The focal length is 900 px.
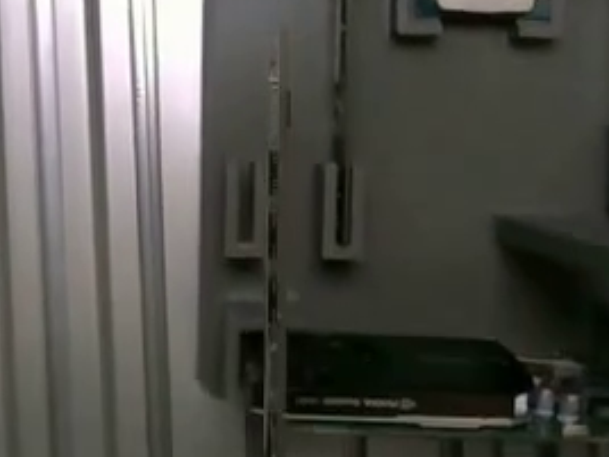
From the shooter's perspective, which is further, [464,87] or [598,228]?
[464,87]

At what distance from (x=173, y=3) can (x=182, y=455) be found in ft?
0.597

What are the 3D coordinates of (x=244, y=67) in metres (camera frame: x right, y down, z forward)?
(-0.024, -0.063, 0.347)

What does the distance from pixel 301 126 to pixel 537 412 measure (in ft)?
0.439

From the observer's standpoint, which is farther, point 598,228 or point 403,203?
point 403,203

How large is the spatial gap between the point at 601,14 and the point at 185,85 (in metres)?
0.167

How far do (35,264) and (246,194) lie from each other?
3.56 inches

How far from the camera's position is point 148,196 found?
354mm

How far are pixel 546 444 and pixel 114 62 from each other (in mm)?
236

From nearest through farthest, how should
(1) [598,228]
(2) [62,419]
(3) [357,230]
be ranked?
(1) [598,228] → (3) [357,230] → (2) [62,419]

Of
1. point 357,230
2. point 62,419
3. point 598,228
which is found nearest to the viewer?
point 598,228

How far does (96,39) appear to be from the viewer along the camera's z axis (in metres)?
0.346

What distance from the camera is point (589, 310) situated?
37.2cm

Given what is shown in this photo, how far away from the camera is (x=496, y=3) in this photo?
1.125 ft

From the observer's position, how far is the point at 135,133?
0.351 m

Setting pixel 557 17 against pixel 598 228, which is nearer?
pixel 598 228

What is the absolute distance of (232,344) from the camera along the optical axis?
322 millimetres

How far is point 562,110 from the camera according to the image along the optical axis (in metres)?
0.363

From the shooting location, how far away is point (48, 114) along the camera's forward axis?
13.62 inches

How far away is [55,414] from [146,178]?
0.335 ft

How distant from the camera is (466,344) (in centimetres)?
33.2

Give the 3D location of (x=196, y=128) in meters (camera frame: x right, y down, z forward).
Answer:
(-0.043, -0.040, 0.352)

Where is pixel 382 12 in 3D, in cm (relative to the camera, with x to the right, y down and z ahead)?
(3.0, -8.5, 35.1)
